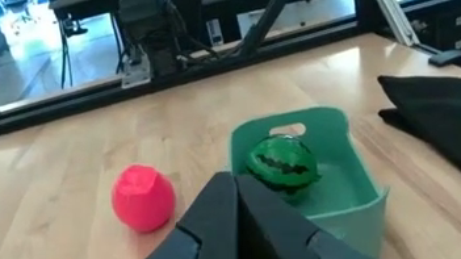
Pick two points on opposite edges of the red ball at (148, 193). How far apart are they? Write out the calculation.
Physical size ~ 5.4 cm
Endpoints: (126, 224), (162, 174)
Size in pixels = sqrt((162 - 126)**2 + (224 - 174)**2) = 62 px
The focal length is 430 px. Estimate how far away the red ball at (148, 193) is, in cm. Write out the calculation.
Depth = focal length * physical size / size in pixels = 430 * 5.4 / 62 = 37.5 cm
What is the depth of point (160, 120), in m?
0.616
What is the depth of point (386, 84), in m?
0.456
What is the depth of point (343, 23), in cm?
77.6
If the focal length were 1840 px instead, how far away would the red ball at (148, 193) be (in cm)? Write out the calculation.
Depth = focal length * physical size / size in pixels = 1840 * 5.4 / 62 = 160.3 cm
